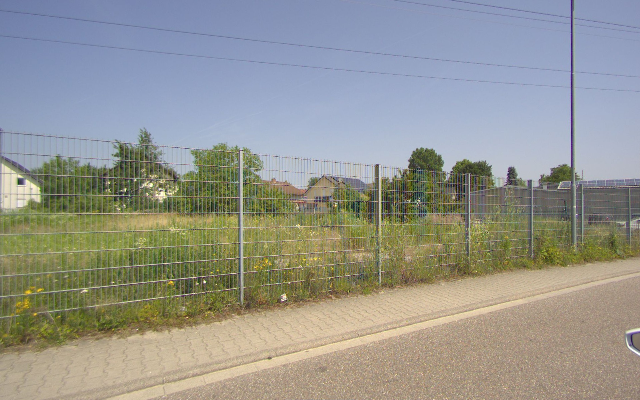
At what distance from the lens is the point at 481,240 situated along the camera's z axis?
7.45m

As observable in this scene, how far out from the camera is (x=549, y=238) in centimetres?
875

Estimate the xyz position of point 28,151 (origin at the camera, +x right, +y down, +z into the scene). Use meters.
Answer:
(-3.08, -0.51, 3.44)

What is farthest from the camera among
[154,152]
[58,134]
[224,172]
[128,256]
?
[154,152]

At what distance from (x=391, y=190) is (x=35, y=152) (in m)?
16.5

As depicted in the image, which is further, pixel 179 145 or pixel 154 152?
pixel 154 152

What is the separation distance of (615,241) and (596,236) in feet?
6.66

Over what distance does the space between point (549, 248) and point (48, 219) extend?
31.8 m

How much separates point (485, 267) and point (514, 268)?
0.83 m

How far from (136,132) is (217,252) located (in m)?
43.1

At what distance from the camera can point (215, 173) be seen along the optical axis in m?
27.3

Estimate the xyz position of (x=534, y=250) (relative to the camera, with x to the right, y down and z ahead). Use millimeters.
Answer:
(5449, 1187, 8440)

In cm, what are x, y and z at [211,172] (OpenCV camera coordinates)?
(-969, -251, 2860)

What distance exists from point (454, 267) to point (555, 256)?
3.55 m

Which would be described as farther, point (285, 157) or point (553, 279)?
point (553, 279)

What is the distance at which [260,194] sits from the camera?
83.9 ft

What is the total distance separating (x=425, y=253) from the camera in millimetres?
7858

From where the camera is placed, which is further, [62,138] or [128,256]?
[128,256]

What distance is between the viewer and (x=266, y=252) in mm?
5309

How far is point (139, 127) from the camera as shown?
41.4 metres

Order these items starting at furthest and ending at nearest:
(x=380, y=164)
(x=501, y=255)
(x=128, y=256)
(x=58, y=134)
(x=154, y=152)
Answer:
(x=154, y=152) → (x=501, y=255) → (x=380, y=164) → (x=128, y=256) → (x=58, y=134)

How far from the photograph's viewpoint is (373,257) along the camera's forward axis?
5.69 metres

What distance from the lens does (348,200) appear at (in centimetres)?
1972
